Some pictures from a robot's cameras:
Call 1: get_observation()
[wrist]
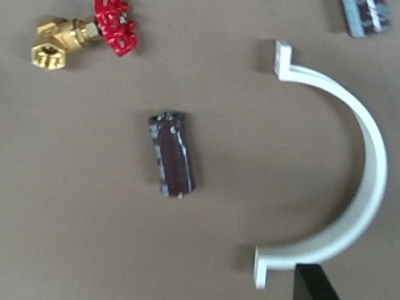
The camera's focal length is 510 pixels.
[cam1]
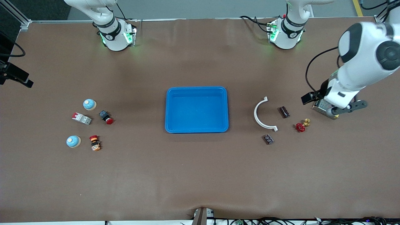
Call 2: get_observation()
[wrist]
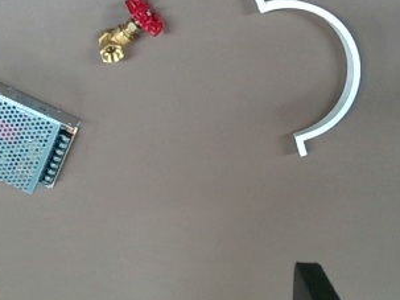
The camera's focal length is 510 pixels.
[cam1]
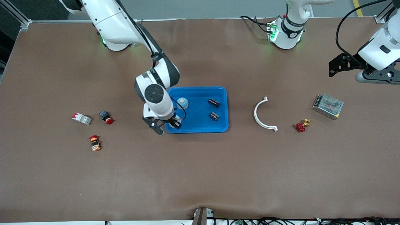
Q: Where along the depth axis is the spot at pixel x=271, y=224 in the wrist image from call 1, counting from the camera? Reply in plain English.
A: Close to 17.5in.
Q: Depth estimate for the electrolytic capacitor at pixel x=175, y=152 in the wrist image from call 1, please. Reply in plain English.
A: Estimated at 15.8in.
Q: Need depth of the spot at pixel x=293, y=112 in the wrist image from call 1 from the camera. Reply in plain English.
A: Around 16.2in.
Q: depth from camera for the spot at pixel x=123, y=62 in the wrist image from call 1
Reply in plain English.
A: I'd say 15.6in.
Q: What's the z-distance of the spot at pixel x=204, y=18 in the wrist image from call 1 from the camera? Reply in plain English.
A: Approximately 15.2in.
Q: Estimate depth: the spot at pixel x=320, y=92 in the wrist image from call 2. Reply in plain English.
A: 23.7in from the camera.
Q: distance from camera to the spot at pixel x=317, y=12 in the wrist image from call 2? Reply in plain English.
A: Estimated at 21.7in.
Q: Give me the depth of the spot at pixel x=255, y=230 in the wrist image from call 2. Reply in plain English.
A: Depth: 26.0in.
